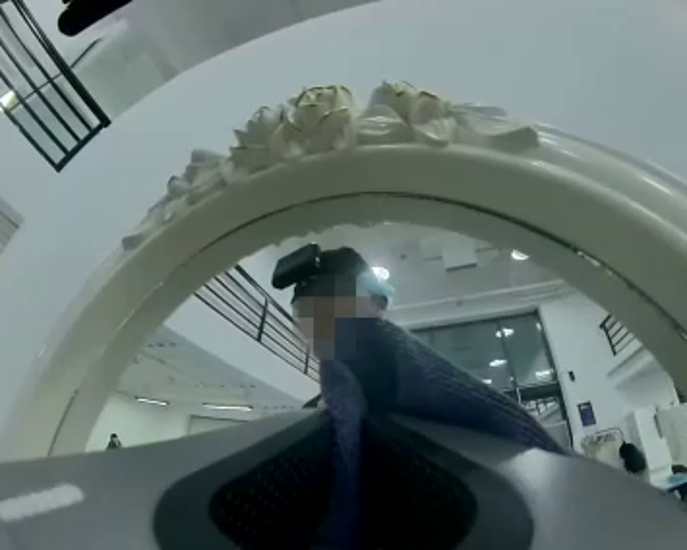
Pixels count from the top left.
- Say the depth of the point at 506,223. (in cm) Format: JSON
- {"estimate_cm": 14.8}
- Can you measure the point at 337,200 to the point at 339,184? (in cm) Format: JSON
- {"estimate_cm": 1.4}
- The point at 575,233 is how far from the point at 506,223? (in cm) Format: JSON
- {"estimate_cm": 3.9}
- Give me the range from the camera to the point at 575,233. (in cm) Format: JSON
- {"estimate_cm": 11.6}
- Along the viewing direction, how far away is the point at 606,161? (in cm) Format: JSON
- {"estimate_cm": 10.2}
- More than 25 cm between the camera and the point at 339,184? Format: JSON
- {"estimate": false}
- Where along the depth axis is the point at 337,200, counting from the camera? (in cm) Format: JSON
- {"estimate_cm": 20.9}
